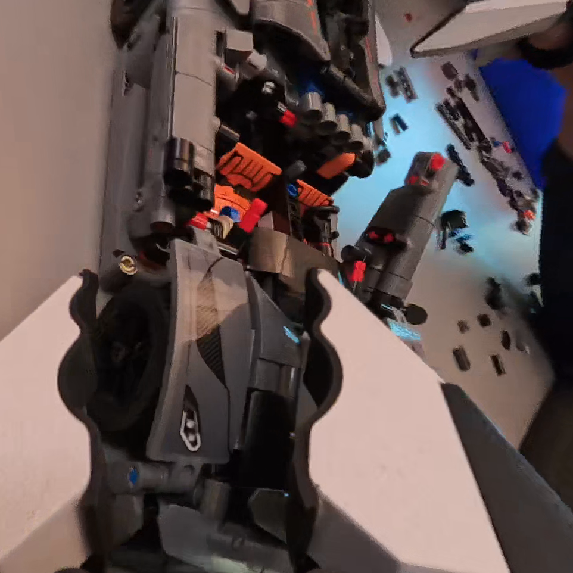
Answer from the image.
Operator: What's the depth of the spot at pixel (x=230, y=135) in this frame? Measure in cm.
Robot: The camera is 16.0 centimetres from the spot at pixel (x=230, y=135).
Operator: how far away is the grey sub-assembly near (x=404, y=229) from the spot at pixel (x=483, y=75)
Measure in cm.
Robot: It comes to 65.1 centimetres.
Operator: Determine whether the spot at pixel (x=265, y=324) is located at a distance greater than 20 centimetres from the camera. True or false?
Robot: false
